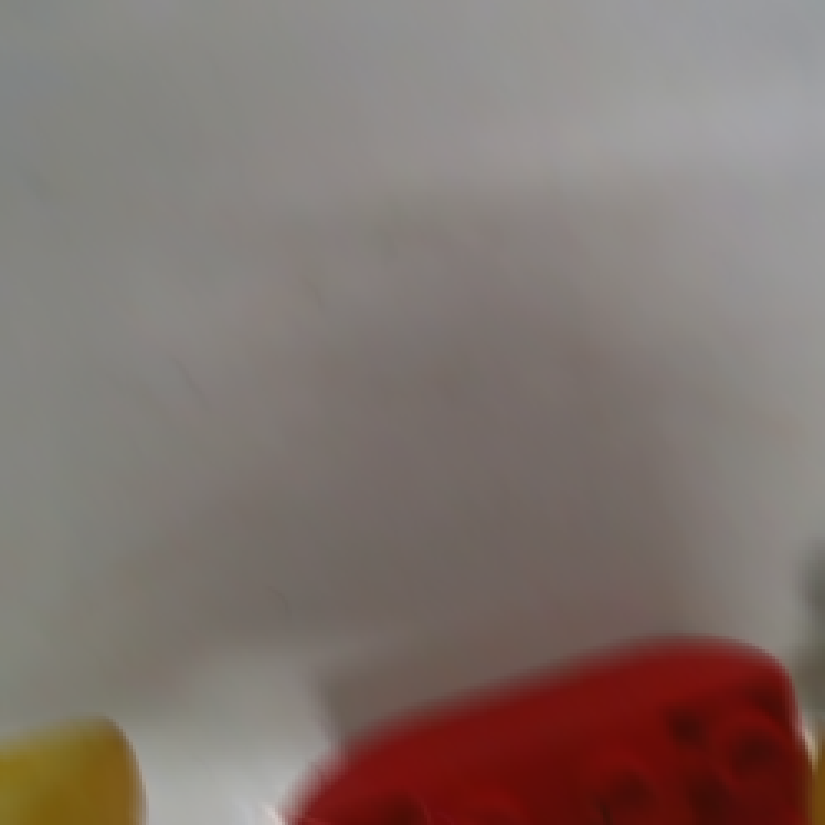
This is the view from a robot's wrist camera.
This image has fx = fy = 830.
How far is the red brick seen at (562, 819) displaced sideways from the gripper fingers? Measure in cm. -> 1.1 cm to the right
